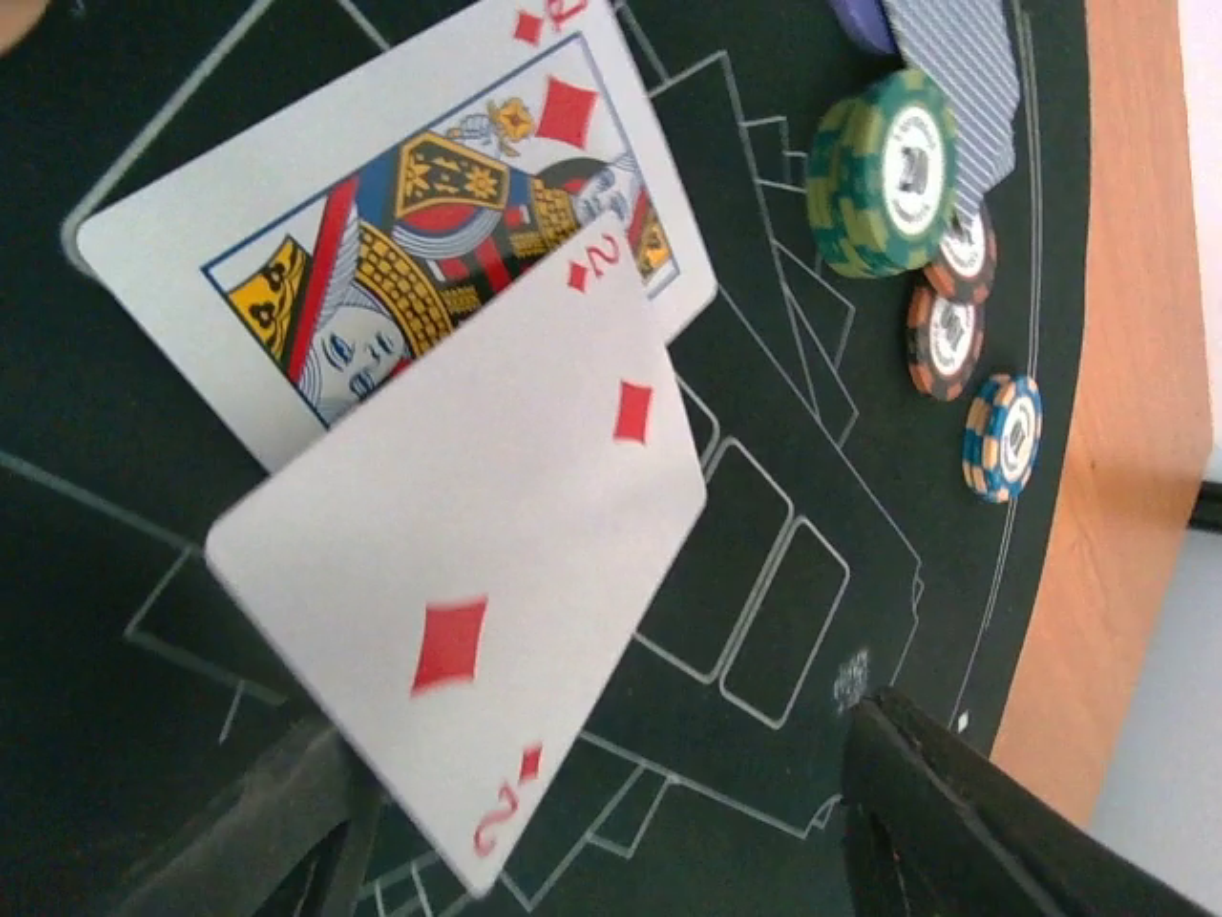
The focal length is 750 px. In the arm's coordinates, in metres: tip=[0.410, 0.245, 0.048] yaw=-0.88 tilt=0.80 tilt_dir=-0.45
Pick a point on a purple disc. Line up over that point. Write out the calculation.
Purple disc: pixel (875, 33)
Where the gripper would land: (477, 643)
Error right in the image ≈ 0.098 m
Error up in the image ≈ 0.116 m
Image right, in the arm's axes = (cos(yaw), sin(yaw)) = (cos(-0.88), sin(-0.88)) = (0.637, -0.771)
Image up, in the arm's axes = (-sin(yaw), cos(yaw)) = (0.771, 0.637)
Move = error right × image right + error up × image up = 0.098 × (0.637, -0.771) + 0.116 × (0.771, 0.637) = (0.152, -0.002) m
New position = tip + move = (0.410, 0.245) + (0.152, -0.002) = (0.562, 0.243) m
Distance to move = √(0.152² + (-0.002)²) = 0.152 m
Lined up before the move (within 0.02 m)? 0.152 ≥ 0.02, so no
